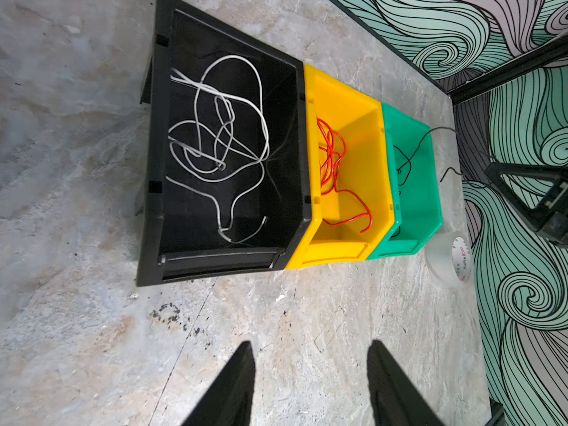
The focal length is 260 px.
### Tell me whether the black bin located at (193, 242) is left or right of the end effector.
Left, as far as I can tell.

### How far apart sideways are the gripper tips and the yellow bin located at (339, 105), and in what direction?
I'd say 37 millimetres to the right.

### how far do I still have to push forward to be even with the black bin located at (193, 242)
128 millimetres from the fingertips.

### Q: how far are the fingertips from the green plastic bin located at (415, 187)?
Something like 347 millimetres.

### Given the wrist camera frame, should the end effector be moved up or down to point directly at the yellow bin located at (339, 105)?
Up, as the camera sees it.

### Estimate how much forward motion is left before the fingertips draw even with the yellow bin located at (339, 105).
About 249 millimetres, forward only.

